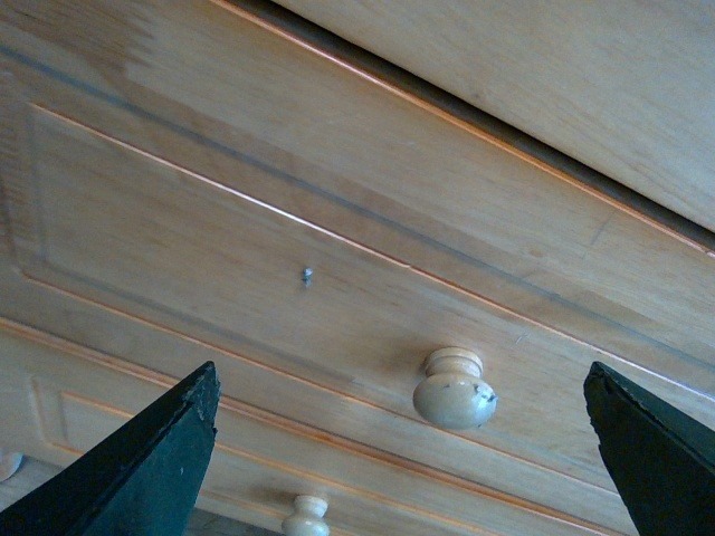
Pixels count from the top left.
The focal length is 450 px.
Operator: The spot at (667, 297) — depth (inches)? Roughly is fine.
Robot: 5 inches
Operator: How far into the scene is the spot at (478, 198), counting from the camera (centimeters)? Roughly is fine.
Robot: 11 centimeters
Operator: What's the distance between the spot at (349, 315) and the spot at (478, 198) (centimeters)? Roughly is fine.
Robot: 6 centimeters
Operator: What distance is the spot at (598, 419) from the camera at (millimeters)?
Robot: 95 millimeters
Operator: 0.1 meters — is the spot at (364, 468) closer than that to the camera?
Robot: no
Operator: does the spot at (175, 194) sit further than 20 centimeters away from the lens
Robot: no
